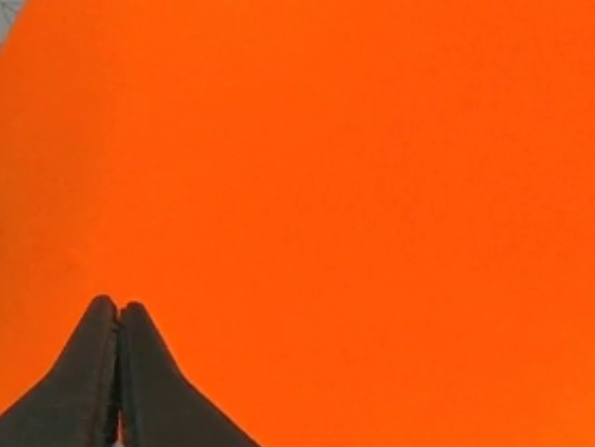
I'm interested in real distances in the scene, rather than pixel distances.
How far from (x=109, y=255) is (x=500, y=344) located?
4.13 inches

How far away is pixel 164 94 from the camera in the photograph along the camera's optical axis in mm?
242

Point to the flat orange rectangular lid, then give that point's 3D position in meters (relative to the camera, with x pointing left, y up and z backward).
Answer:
[505, 153], at (-0.052, 0.018, -0.249)

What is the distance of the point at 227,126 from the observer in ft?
0.801

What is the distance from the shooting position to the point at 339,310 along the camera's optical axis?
0.248m

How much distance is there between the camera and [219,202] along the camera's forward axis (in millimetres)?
245

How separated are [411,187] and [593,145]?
46 millimetres

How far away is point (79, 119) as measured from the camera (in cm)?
24.0

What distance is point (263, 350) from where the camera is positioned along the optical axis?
9.64 inches

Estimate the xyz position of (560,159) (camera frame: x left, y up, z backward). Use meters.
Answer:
(-0.066, 0.016, -0.248)

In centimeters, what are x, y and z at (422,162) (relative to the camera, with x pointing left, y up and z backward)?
(-3.1, 1.6, -24.9)

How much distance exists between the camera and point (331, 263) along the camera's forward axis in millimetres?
248

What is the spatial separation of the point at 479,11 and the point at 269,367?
10.8 cm

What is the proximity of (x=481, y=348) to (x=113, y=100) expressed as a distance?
0.384 feet

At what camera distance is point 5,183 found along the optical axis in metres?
0.238
